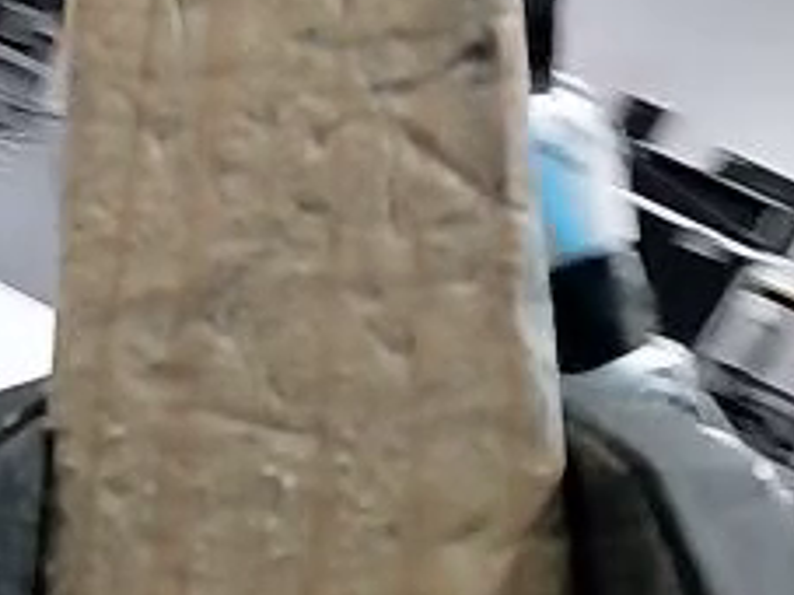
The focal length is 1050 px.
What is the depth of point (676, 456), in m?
0.072
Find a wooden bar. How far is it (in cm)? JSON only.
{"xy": [306, 575], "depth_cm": 7.8}
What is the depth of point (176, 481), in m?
0.081
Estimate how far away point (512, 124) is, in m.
0.087
